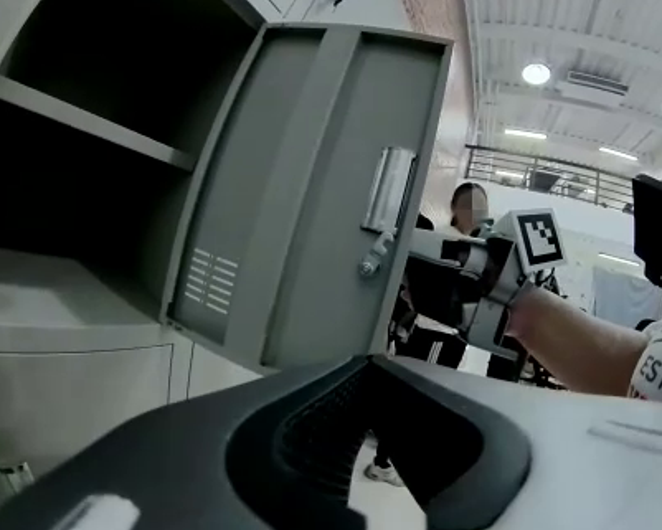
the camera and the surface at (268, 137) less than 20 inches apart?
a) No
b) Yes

b

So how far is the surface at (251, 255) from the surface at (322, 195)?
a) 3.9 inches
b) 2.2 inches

a

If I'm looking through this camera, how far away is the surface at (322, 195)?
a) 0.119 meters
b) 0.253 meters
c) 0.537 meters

b

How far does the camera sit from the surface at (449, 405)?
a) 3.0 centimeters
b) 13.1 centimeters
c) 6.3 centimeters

c

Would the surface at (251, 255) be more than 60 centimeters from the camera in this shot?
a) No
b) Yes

a

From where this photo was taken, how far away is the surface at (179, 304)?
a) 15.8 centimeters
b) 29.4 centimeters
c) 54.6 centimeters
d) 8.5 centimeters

b

